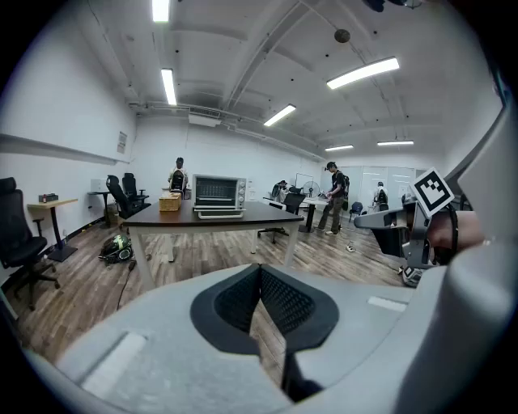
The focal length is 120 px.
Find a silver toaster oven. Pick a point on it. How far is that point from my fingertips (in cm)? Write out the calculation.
Where the fingertips would meet: at (266, 261), depth: about 11.0 cm
Silver toaster oven: at (219, 192), depth: about 92.9 cm
Forward = object depth - fingertip depth = 92.9 - 11.0 = 81.9 cm
Right of the fingertips: about -31.0 cm
Down from the fingertips: about -15.3 cm
Distance = sqrt(forward^2 + right^2 + down^2) = sqrt(81.9^2 + (-31.0)^2 + (-15.3)^2) = 88.9 cm
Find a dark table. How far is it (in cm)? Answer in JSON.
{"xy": [244, 219], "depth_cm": 76.5}
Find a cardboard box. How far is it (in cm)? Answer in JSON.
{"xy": [170, 201], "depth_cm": 74.2}
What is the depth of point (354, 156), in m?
4.707
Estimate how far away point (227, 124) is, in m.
3.514
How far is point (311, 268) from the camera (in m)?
1.432
